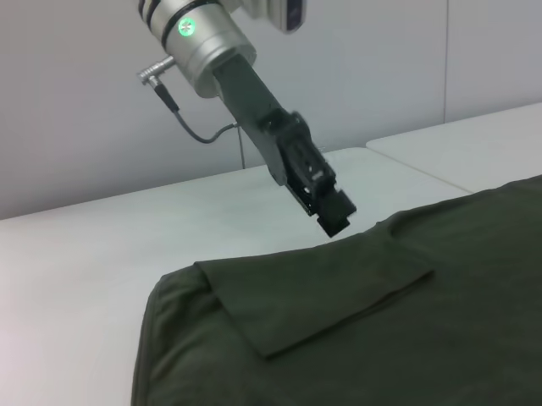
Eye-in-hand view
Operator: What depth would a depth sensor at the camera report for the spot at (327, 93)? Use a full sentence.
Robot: Along the camera's viewing axis, the spot at (327, 93) is 0.864 metres out.
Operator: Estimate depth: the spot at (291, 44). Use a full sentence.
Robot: From the look of it, the spot at (291, 44) is 0.813 metres from the camera.
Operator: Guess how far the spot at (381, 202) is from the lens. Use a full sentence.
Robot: Seen from the camera, the spot at (381, 202) lies at a depth of 0.641 metres.
